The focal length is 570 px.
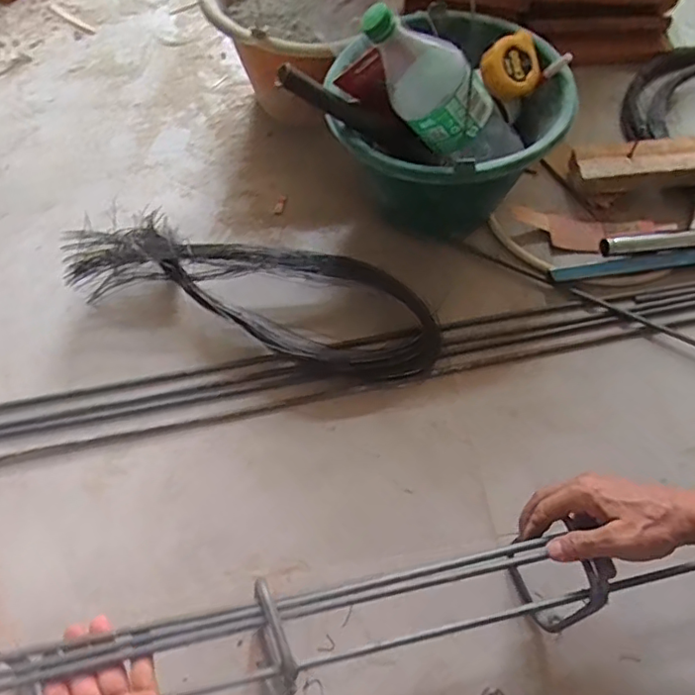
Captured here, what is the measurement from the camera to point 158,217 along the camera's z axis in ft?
2.357

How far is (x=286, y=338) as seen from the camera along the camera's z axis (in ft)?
2.154

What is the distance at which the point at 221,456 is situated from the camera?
641 millimetres

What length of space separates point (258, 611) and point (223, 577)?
124mm

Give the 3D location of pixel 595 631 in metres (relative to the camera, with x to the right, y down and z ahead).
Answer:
(0.245, 0.280, 0.566)

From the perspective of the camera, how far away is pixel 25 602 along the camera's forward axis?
22.78 inches

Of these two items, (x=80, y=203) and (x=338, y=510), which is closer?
(x=338, y=510)

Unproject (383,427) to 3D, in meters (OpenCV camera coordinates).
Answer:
(0.041, 0.090, 0.648)

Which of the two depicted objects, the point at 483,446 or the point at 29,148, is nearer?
the point at 483,446

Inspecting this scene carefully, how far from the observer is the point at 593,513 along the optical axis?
47.9 cm

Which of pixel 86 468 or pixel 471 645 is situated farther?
pixel 86 468

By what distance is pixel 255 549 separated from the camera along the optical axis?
59.9cm

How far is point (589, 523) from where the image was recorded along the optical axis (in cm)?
48.3

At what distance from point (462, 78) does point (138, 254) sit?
41.2 centimetres

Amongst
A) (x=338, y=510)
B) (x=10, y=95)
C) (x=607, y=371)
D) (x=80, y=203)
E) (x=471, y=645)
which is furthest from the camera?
(x=10, y=95)

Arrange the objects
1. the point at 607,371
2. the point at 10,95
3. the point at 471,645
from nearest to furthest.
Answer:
the point at 471,645 → the point at 607,371 → the point at 10,95

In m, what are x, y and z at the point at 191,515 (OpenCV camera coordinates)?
(-0.168, 0.181, 0.618)

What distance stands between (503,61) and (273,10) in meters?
0.315

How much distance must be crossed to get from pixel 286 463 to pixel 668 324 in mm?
505

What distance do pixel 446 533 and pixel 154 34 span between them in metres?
0.880

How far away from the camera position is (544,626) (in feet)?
1.843

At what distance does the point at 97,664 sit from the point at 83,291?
0.446 meters

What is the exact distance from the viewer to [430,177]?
0.587 meters
